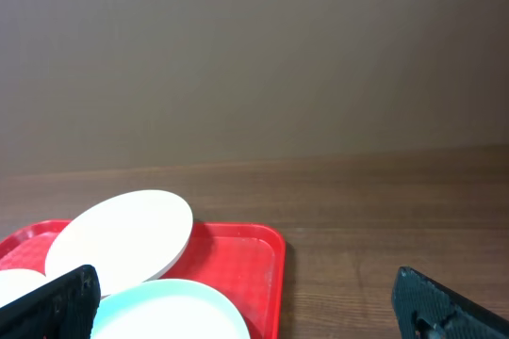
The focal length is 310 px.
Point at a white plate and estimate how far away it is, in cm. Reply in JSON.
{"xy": [126, 236], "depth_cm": 42.7}
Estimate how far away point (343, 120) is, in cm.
56.8
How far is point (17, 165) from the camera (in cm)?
71.3
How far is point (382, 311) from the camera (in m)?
0.285
